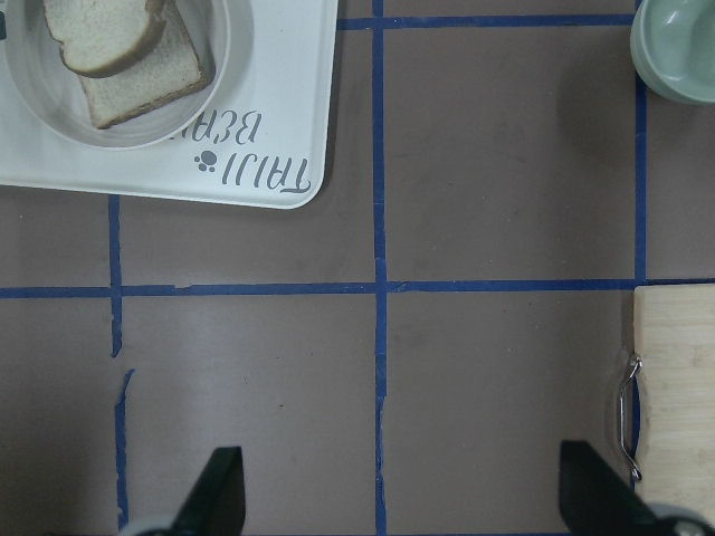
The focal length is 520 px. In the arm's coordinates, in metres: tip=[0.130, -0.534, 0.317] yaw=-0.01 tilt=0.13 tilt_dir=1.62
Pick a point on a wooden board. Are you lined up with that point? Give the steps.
Wooden board: at (674, 326)
Where the gripper would land: (377, 336)
Gap right in the picture ~ 0.263 m
Gap up in the picture ~ 0.006 m
Picture right, in the arm's axes = (cos(yaw), sin(yaw)) = (cos(-0.01), sin(-0.01)) = (1.000, -0.010)
Picture up, in the arm's axes = (-sin(yaw), cos(yaw)) = (0.010, 1.000)
Move = gap right * picture right + gap up * picture up = 0.263 * (1.000, -0.010) + 0.006 * (0.010, 1.000) = (0.263, 0.003) m
Target = tip + move = (0.130, -0.534) + (0.263, 0.003) = (0.393, -0.531) m
Distance to move = sqrt(0.263**2 + 0.003**2) = 0.263 m
Lined up (within 0.02 m)? 0.263 >= 0.02, so no
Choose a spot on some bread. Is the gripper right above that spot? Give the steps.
Bread: at (105, 36)
Where the gripper would land: (377, 336)
Gap right in the picture ~ -0.219 m
Gap up in the picture ~ 0.257 m
Picture right, in the arm's axes = (cos(yaw), sin(yaw)) = (cos(-0.01), sin(-0.01)) = (1.000, -0.010)
Picture up, in the arm's axes = (-sin(yaw), cos(yaw)) = (0.010, 1.000)
Move = gap right * picture right + gap up * picture up = -0.219 * (1.000, -0.010) + 0.257 * (0.010, 1.000) = (-0.216, 0.259) m
Target = tip + move = (0.130, -0.534) + (-0.216, 0.259) = (-0.086, -0.275) m
Distance to move = sqrt((-0.216)**2 + 0.259**2) = 0.337 m
Lined up (within 0.02 m)? 0.337 >= 0.02, so no
